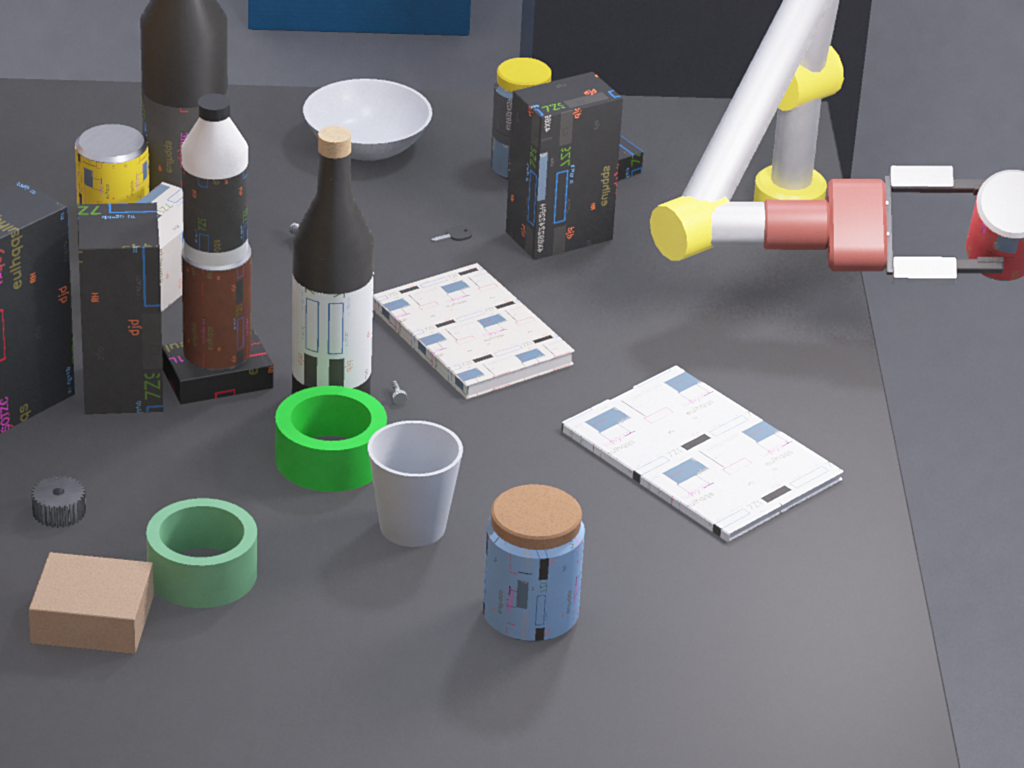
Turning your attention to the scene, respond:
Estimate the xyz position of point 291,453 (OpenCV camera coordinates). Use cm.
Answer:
(-20.5, 6.5, 303.5)

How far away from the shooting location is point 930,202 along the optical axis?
489.9 centimetres

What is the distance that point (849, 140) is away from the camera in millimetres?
4500

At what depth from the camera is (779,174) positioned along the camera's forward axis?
11.337 ft

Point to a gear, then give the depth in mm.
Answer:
(58, 501), 2974 mm

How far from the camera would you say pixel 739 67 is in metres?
4.432

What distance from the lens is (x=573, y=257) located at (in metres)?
3.396

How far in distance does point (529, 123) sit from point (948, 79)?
202.5 centimetres

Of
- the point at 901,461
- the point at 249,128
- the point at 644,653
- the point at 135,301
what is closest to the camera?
the point at 644,653

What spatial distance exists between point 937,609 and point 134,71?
1.710 metres

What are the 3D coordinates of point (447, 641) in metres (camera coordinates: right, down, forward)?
(-0.057, 0.226, 2.870)

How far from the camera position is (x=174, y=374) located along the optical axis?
10.329 ft

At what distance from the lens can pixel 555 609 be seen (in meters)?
2.853

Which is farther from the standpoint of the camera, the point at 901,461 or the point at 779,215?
the point at 901,461

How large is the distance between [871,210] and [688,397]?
0.864 feet

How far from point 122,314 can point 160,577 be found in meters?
0.300

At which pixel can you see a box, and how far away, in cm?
[216,382], 314.8 cm

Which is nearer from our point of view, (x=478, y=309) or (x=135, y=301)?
(x=135, y=301)

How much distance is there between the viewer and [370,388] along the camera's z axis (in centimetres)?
315.6
